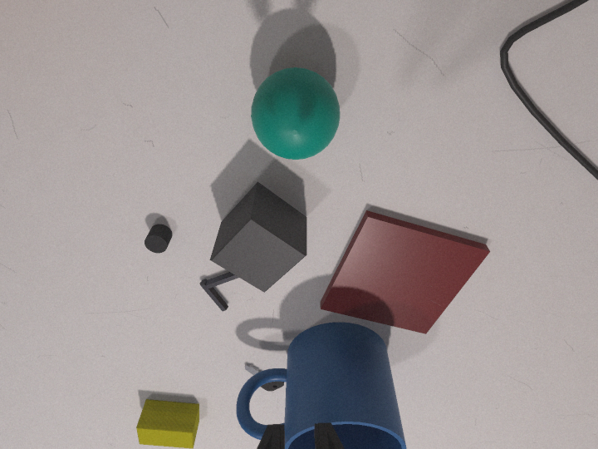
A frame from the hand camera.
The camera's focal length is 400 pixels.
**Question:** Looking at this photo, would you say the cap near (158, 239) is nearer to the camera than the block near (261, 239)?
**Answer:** No

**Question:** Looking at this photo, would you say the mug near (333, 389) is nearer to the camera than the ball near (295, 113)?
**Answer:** No

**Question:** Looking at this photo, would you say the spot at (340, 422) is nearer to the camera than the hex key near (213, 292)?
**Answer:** Yes

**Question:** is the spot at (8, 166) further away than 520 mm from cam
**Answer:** No

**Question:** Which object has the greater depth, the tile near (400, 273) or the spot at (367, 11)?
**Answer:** The tile near (400, 273)

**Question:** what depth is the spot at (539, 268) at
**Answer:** Approximately 275 mm

